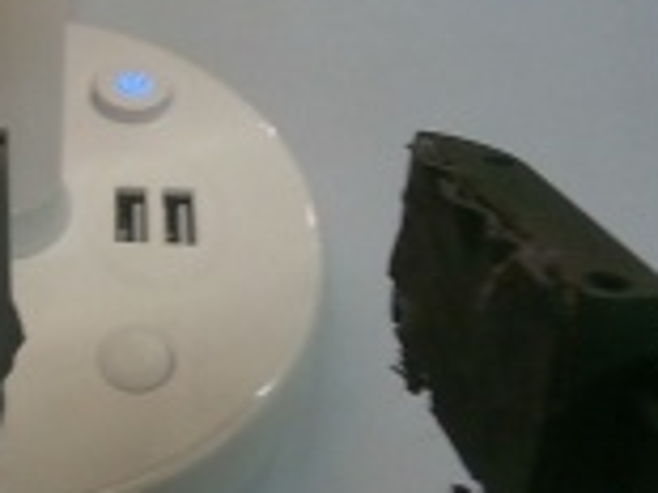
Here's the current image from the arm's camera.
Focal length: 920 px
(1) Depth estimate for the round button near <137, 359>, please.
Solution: 14.5 cm
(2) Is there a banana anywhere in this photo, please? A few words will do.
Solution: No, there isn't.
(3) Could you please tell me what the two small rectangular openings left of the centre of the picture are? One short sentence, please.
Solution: They look like two USB ports.
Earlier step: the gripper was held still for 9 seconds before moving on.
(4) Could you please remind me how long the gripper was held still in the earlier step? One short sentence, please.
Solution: The gripper was held still for 9 seconds.
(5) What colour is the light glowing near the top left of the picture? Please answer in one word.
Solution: Blue
